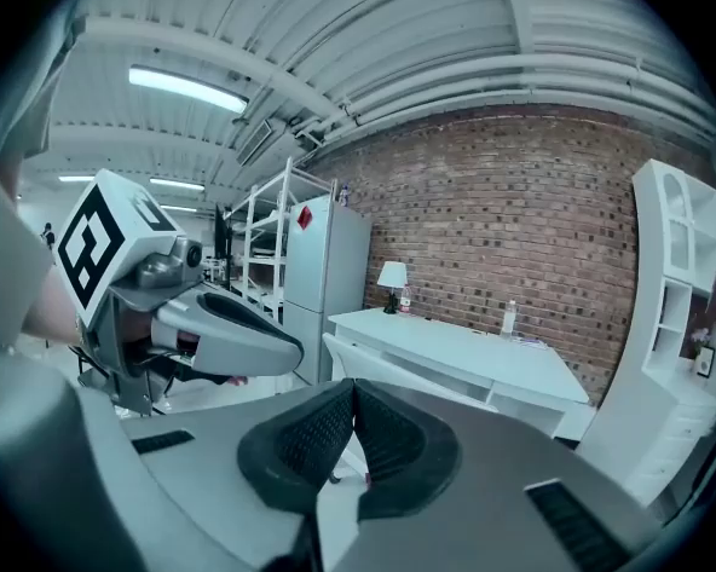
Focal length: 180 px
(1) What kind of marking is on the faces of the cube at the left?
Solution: Black-and-white square fiducial marker
(2) Compute the depth difference, the spot at column 509, row 256 minus the spot at column 194, row 363. I need it in m.
Solution: The gap is 0.928m.
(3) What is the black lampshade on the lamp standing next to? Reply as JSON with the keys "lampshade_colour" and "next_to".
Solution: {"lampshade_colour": "white", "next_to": "a bottle"}
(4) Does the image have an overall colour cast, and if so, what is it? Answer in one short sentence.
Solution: Yes, the image has a cool, bluish-green cast.
(5) Estimate depth: the spot at column 250, row 275. I need it in m.
Solution: I'd say 2.586m.
